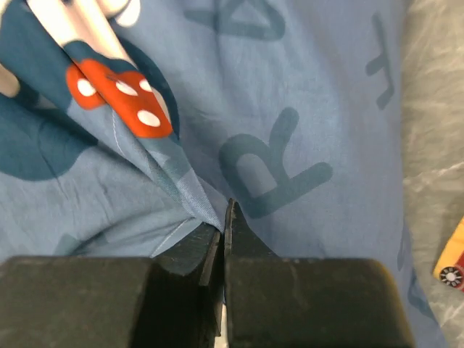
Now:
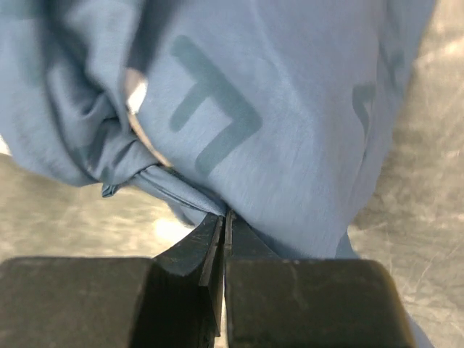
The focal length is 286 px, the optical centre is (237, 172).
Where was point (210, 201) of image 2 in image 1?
moved
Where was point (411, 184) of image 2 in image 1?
hidden
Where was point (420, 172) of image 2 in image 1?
hidden
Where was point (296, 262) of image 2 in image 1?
on the gripper
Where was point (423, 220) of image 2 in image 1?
hidden
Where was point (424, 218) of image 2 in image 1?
hidden
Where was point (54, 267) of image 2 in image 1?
on the gripper
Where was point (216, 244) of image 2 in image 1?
on the gripper
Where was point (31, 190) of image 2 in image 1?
out of view
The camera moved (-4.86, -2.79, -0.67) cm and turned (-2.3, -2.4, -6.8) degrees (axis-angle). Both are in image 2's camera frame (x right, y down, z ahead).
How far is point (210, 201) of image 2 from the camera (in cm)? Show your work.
In image 1: it moved, so can't triangulate
Estimated depth ≈ 13.1 cm
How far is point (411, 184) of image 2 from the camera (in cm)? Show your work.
In image 1: hidden, so can't triangulate
Estimated depth ≈ 31.1 cm
